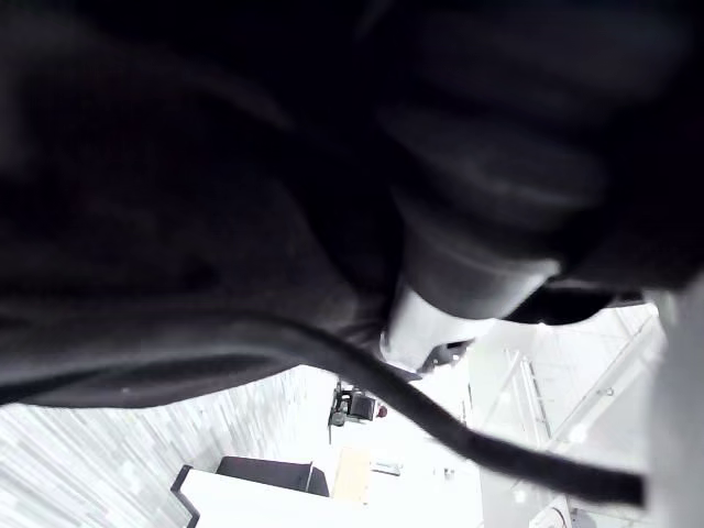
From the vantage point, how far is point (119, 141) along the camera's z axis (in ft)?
0.27

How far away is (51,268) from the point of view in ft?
0.27

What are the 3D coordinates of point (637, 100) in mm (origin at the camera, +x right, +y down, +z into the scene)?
(38, -24, 45)

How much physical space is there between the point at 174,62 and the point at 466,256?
0.08m

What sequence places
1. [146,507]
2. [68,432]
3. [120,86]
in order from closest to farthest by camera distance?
1. [120,86]
2. [68,432]
3. [146,507]

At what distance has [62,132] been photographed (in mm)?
76

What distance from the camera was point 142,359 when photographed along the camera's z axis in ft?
0.32

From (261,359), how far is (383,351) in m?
0.04

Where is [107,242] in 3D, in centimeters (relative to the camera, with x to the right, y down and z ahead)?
(-6.8, -0.9, 8.9)

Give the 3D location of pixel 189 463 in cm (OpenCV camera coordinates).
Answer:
(-84.2, 91.7, 164.5)

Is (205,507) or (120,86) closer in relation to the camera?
(120,86)

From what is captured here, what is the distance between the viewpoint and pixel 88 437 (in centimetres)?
104.4

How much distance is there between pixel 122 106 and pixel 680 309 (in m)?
0.14

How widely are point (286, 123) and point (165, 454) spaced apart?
1791 mm

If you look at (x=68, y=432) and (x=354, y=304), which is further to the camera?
(x=68, y=432)

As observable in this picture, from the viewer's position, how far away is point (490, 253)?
0.06 metres

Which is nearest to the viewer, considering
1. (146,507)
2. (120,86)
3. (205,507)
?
(120,86)

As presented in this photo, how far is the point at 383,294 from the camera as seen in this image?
9.7cm

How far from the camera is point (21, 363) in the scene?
82mm

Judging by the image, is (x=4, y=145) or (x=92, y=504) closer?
(x=4, y=145)

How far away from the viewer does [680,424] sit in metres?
0.08

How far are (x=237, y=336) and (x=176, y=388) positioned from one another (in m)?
0.03

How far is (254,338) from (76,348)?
0.04 m
